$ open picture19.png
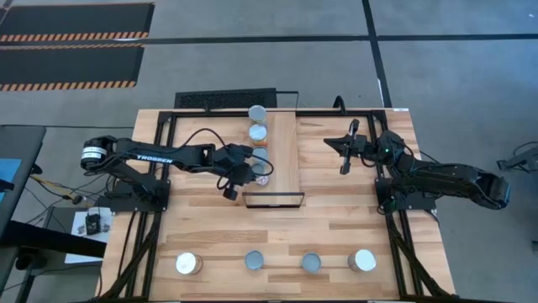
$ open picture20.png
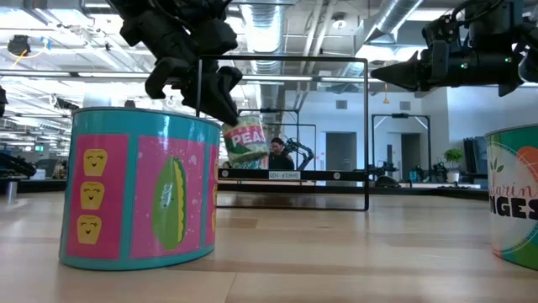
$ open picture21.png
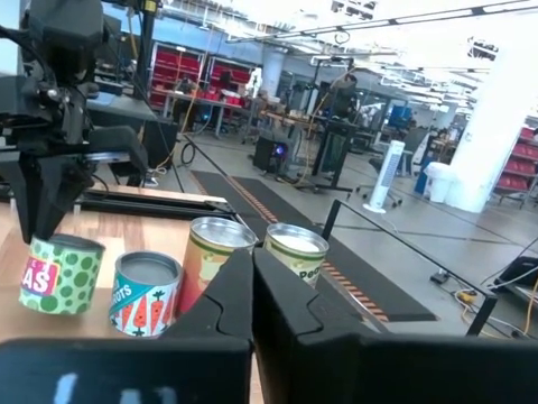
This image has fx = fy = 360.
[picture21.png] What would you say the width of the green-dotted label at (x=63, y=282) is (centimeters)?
5.9cm
